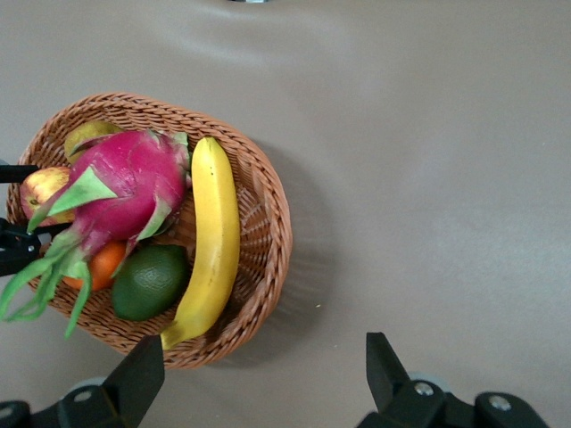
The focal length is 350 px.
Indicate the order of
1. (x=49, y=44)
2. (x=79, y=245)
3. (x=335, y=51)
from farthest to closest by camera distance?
(x=49, y=44)
(x=335, y=51)
(x=79, y=245)

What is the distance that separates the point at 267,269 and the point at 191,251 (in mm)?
118

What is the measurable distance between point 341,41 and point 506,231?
0.256 meters

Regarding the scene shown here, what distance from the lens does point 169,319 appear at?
360mm

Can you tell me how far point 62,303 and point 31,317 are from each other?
58 millimetres

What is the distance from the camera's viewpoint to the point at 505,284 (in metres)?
0.308

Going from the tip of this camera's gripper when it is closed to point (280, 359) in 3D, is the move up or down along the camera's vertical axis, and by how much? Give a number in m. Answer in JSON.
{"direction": "down", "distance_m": 0.089}

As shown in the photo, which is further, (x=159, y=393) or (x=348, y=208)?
(x=159, y=393)

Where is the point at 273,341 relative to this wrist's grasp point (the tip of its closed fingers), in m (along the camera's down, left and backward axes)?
(0.071, 0.004, -0.195)

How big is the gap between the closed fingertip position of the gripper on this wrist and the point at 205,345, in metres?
0.168

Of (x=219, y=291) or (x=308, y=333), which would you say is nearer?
(x=219, y=291)

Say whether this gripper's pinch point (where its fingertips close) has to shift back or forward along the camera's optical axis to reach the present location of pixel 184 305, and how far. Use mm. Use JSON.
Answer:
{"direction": "forward", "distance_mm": 147}

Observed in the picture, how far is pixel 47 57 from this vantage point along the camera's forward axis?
494 mm

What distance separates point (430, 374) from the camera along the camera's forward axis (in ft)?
1.038

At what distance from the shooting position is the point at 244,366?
364mm

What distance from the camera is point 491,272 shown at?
31.2cm

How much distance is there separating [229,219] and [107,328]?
165mm

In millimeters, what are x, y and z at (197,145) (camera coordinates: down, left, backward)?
(-66, 86, -329)

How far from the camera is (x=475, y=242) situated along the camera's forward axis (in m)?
0.319

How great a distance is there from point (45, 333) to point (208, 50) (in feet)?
1.362

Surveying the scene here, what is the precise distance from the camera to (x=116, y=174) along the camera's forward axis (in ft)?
0.995

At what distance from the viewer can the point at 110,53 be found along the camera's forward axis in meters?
0.463

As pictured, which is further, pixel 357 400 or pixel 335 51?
pixel 335 51

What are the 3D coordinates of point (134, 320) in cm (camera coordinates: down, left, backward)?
(10.3, 15.0, -33.6)

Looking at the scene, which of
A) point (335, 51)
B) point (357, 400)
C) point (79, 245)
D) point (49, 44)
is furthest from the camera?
point (49, 44)

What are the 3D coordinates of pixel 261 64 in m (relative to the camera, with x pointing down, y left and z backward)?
(-0.174, 0.030, -0.397)

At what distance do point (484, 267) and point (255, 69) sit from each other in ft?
1.046
